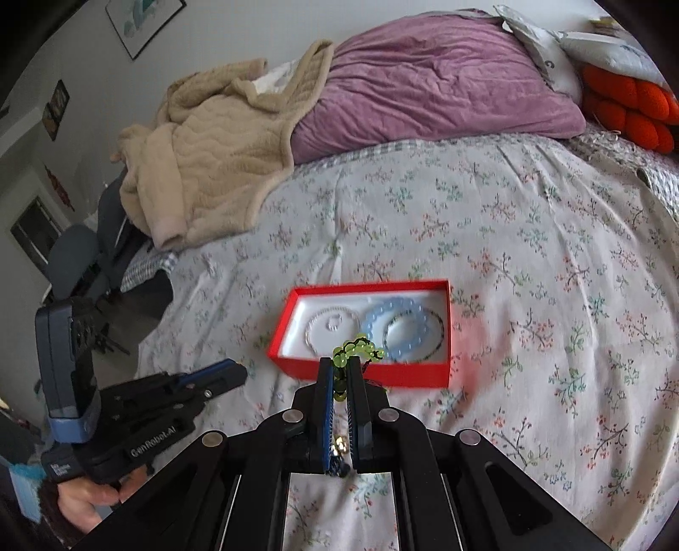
Prompt: Quick one: the beige blanket near (212, 157) nearer the lens than pixel (284, 212)?
Response: No

Prompt: depth from camera for the purple pillow near (433, 85)
Roughly is fine.
Response: 17 inches

